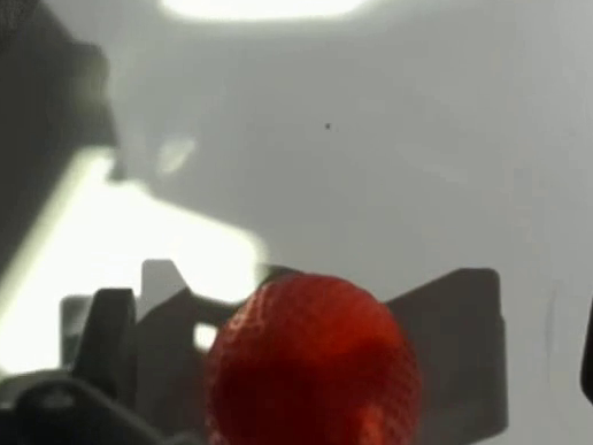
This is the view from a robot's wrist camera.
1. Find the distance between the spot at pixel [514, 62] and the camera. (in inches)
7.3 inches
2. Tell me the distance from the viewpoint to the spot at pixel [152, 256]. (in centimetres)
19.2 centimetres
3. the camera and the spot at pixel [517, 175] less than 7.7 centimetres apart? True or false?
False
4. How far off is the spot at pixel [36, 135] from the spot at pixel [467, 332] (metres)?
0.108 metres
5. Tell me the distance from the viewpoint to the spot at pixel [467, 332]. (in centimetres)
19.8 centimetres
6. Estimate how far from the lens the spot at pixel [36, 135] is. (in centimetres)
18.6 centimetres
